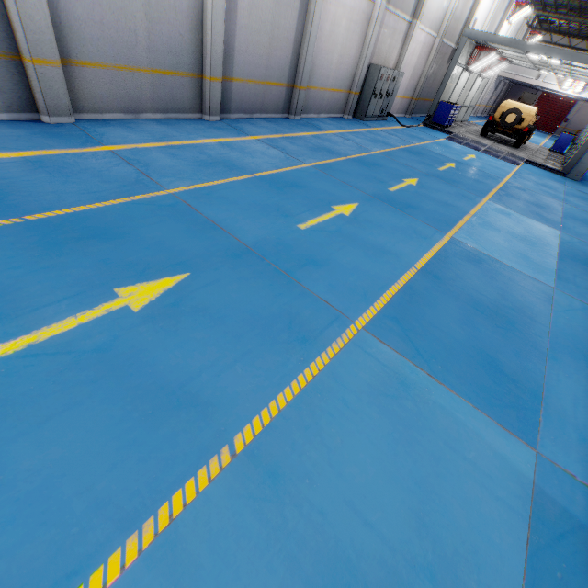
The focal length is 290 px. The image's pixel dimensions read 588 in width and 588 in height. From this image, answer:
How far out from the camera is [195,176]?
5684 mm

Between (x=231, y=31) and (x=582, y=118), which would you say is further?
(x=582, y=118)

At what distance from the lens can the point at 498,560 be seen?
209 centimetres

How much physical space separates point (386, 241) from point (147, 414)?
4630 mm

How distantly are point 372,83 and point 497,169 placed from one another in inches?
270

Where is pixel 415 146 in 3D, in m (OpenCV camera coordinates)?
(5.24, -6.34, 12.65)

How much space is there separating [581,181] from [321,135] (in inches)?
581

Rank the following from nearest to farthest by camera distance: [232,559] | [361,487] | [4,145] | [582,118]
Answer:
[232,559] → [361,487] → [4,145] → [582,118]

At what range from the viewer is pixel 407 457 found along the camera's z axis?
8.21 feet

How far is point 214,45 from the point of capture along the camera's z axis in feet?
25.2

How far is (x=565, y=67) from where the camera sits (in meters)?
16.1

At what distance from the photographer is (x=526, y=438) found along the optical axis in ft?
9.50

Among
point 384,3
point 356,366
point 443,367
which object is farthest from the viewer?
point 384,3

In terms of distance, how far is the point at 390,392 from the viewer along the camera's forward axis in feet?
9.68

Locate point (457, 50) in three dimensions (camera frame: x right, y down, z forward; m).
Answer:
(8.76, -12.97, 15.70)

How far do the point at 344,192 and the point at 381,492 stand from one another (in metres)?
5.99

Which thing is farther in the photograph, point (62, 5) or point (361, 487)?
point (62, 5)

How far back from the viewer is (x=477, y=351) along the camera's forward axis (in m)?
3.70

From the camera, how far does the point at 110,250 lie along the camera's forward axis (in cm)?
362

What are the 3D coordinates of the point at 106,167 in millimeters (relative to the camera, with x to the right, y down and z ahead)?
(-3310, -2226, 5180)

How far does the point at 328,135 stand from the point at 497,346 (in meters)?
9.47

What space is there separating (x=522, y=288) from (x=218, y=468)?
224 inches

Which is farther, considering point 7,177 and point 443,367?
point 7,177
